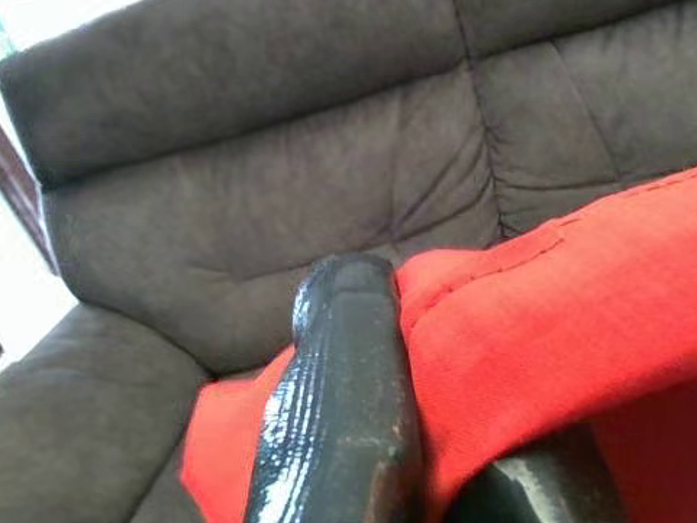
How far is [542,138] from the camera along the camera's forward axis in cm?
70.8

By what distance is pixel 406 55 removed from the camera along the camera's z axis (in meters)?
0.723

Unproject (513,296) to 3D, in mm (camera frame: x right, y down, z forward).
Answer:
(18, 4, 63)

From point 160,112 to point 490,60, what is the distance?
0.441 m

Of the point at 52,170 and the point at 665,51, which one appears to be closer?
the point at 665,51

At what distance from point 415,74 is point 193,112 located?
299mm

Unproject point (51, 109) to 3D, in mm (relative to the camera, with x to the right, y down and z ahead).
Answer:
(-421, -216, 833)

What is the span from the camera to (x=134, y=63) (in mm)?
778

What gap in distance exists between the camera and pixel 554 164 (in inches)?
27.96

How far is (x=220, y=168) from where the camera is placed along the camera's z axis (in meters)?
0.810

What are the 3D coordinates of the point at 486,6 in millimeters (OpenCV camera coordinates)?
(163, -304, 684)

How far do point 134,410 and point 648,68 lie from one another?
2.460 feet

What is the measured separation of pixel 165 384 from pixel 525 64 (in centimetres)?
63.2

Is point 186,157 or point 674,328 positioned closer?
point 674,328

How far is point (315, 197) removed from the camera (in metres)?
0.778

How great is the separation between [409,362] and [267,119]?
0.756m

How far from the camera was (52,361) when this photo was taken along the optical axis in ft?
2.676

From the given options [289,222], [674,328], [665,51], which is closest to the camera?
[674,328]

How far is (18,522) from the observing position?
0.603 meters

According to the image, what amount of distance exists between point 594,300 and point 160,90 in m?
0.807

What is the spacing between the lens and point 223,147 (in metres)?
0.810

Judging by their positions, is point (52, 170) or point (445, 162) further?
point (52, 170)

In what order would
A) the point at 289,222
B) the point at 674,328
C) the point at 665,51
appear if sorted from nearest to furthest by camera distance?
the point at 674,328 < the point at 665,51 < the point at 289,222
